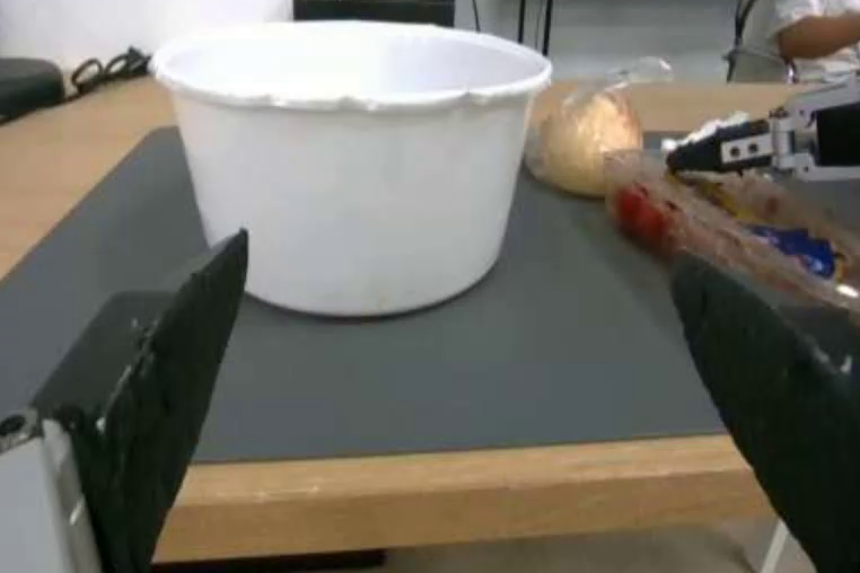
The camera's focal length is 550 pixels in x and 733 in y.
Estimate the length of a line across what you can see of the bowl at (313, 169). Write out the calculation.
Real span ≈ 17.9 cm
Edges: (189, 169), (518, 169)
Span in the image = 518 − 189 = 329 px
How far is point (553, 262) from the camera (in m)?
0.357
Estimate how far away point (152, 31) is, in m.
0.799
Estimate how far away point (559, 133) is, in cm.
44.7
